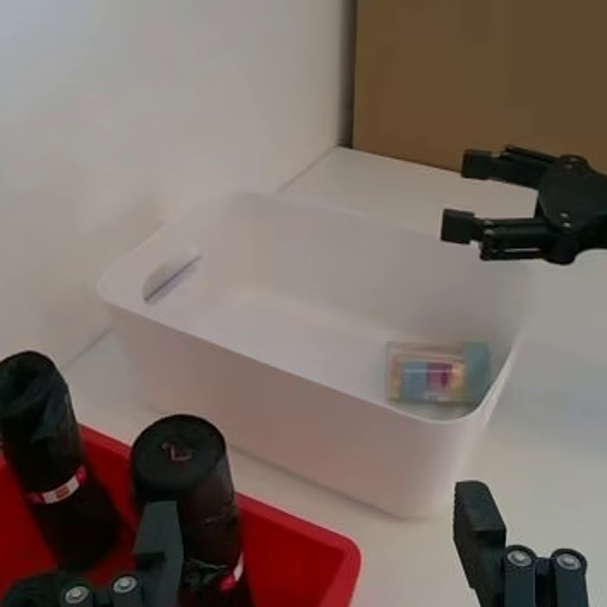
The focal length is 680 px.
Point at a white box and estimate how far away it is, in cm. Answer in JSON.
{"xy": [258, 311], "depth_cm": 65.9}
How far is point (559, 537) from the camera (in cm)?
45.5
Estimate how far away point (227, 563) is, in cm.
34.5
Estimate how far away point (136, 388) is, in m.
0.580
